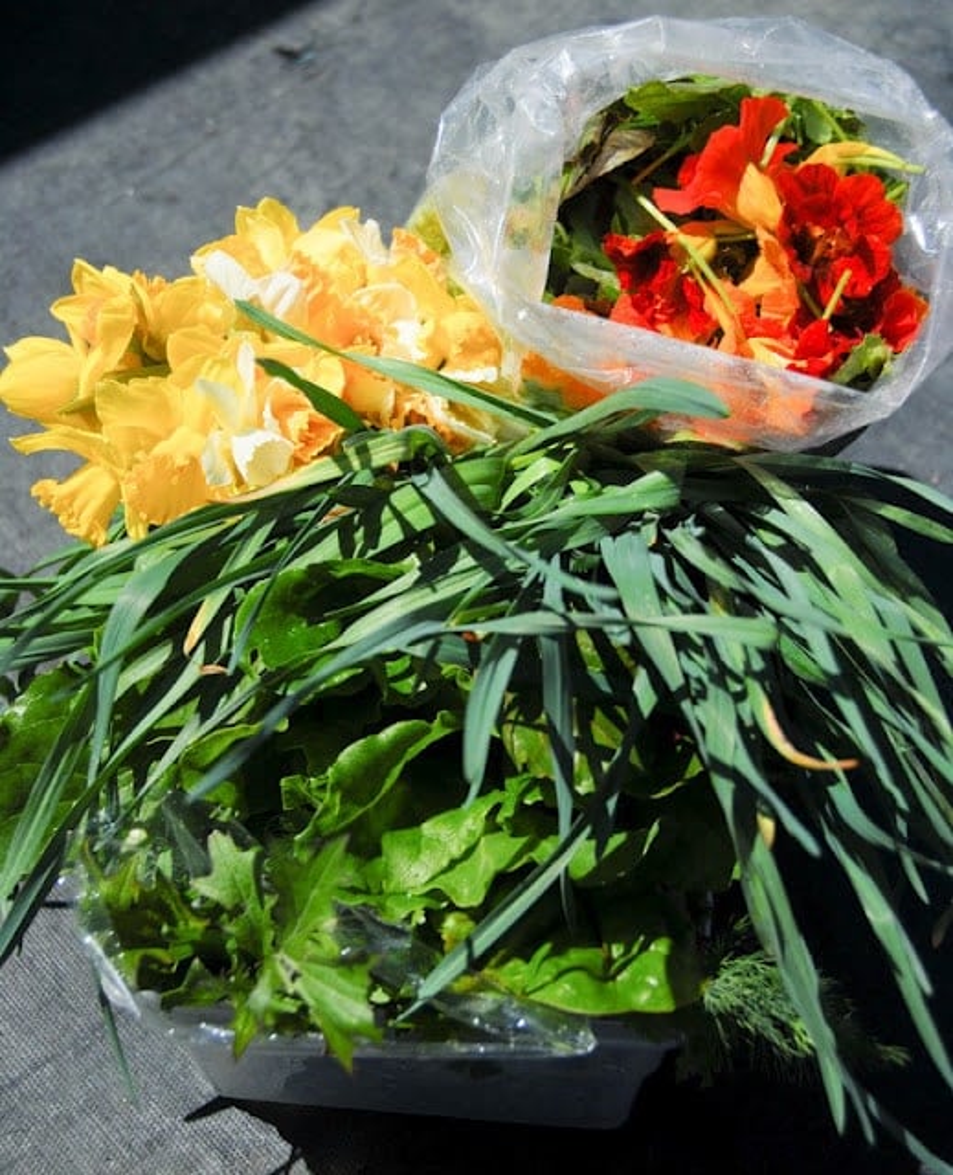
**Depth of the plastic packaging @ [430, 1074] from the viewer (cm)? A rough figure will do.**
85 cm.

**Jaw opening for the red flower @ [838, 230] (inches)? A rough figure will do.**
2 in.

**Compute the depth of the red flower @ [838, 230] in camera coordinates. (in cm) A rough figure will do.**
79 cm.

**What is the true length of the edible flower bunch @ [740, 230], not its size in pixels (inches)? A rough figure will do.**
6 in.

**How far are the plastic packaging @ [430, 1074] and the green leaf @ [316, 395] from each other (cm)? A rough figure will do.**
29 cm.

